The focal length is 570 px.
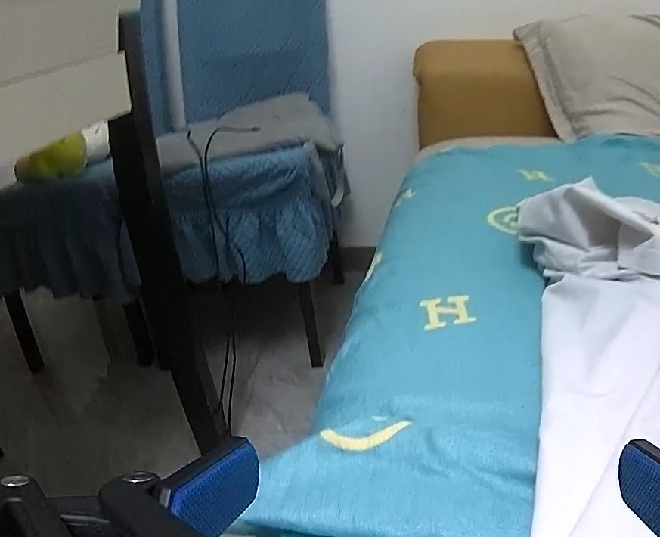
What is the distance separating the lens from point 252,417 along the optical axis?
3.243ft

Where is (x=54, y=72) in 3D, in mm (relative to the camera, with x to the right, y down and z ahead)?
(-282, -194, 490)

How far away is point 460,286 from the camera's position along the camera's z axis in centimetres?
50.2

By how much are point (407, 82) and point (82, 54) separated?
2.794 feet

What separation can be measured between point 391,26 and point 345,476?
1113 millimetres

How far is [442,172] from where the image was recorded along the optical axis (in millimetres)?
818

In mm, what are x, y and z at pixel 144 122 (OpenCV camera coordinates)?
(-241, -183, 673)

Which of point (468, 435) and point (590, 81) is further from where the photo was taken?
point (590, 81)

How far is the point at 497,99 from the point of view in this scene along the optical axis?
3.423ft

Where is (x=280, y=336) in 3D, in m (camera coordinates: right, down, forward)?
(-0.107, 0.144, 1.202)

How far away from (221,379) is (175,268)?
0.356 m

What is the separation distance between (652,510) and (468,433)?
0.223m

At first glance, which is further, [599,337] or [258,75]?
[258,75]

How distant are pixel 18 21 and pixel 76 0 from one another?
3.71 inches

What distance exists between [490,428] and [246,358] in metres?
0.880

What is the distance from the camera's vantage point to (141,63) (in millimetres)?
652

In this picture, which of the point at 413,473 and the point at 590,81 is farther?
the point at 590,81

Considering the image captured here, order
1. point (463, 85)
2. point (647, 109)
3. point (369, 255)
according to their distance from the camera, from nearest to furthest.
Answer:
point (647, 109) → point (463, 85) → point (369, 255)

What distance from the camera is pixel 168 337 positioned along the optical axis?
80.6 centimetres

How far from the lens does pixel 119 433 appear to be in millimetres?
1006

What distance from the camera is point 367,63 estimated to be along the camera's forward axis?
4.071 ft

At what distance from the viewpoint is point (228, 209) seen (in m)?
0.973

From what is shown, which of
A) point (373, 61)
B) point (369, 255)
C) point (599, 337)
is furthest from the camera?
point (369, 255)
